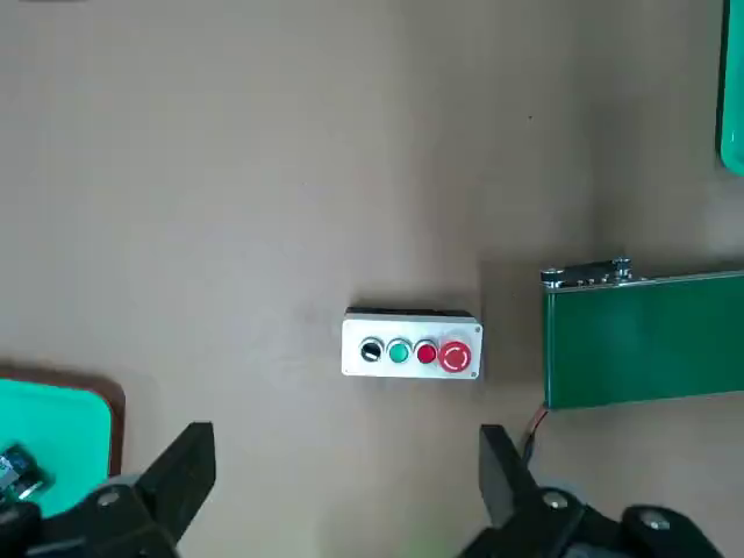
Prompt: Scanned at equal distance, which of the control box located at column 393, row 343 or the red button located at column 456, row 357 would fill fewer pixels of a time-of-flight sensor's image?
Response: the red button

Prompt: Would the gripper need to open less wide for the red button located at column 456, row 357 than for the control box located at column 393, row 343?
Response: yes

